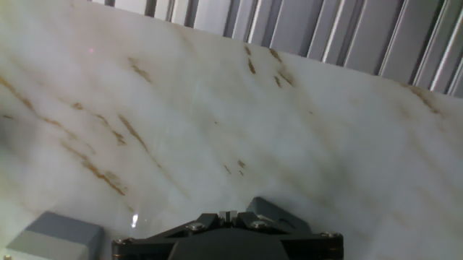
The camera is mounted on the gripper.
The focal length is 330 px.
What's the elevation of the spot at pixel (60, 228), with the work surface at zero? approx. 2.3cm
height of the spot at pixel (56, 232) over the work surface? approx. 3.0cm
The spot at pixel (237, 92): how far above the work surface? approx. 0.0cm
